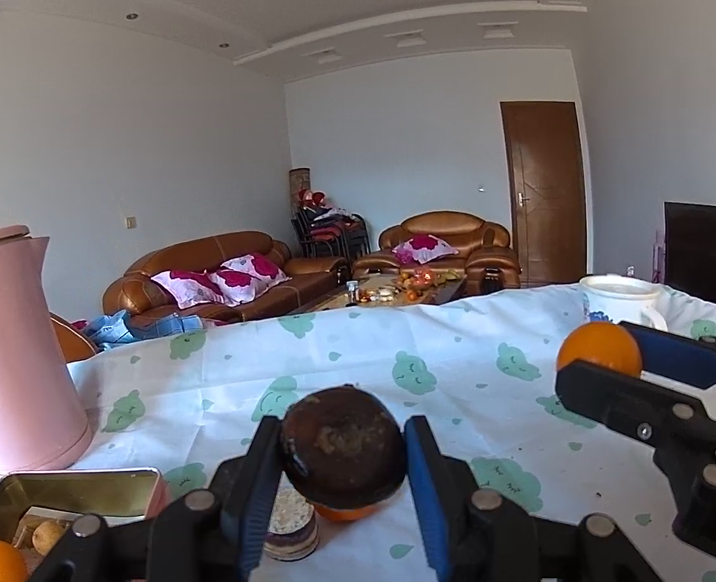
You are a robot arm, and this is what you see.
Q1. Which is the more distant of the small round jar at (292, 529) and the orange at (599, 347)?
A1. The small round jar

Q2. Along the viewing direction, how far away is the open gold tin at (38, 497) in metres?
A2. 0.19 m

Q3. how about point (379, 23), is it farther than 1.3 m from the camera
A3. Yes

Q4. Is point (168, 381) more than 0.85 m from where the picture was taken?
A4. No

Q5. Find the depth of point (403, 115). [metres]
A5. 4.17 m

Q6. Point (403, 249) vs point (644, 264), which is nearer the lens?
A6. Point (644, 264)

